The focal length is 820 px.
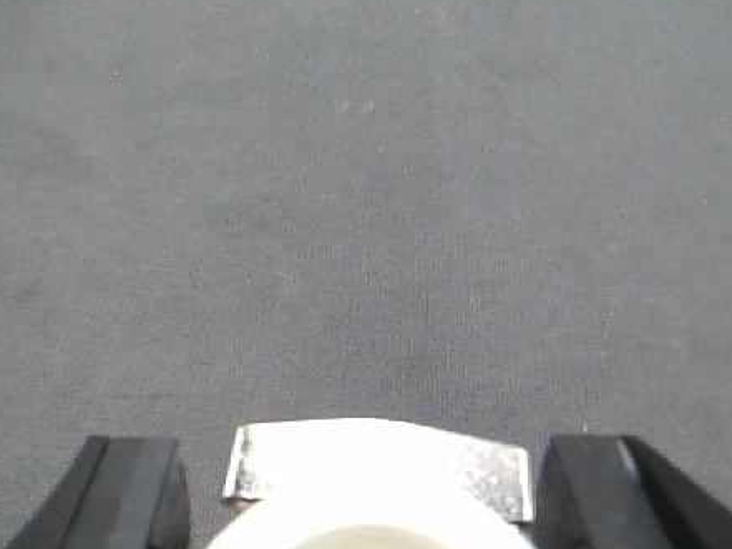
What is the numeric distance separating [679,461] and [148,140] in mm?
380

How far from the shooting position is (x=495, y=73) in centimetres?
61.0

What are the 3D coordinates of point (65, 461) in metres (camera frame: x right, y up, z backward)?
(-0.140, -0.087, -0.383)

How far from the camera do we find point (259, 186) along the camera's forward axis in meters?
0.52

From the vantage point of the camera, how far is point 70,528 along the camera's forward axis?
90 millimetres

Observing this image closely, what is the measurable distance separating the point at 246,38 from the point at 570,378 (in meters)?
0.38

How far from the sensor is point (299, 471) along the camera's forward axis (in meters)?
0.11

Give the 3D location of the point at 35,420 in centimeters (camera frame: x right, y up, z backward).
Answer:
(-16.0, -7.1, -39.8)

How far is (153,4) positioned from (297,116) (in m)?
0.19

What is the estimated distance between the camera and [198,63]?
61.5 centimetres

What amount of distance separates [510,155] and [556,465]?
18.09 inches

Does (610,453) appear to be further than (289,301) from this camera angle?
No

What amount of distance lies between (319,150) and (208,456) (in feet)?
0.78

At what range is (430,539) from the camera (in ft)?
0.31

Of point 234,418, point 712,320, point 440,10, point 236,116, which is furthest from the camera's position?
point 440,10

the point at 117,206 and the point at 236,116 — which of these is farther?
the point at 236,116

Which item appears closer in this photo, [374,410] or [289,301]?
[374,410]

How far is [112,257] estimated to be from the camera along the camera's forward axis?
1.558ft

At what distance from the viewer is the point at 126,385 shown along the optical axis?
1.356ft

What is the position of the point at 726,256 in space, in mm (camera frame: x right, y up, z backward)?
(212, 11, -487)

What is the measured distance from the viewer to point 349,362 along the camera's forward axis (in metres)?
0.43

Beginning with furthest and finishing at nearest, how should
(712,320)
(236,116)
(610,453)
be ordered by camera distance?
1. (236,116)
2. (712,320)
3. (610,453)
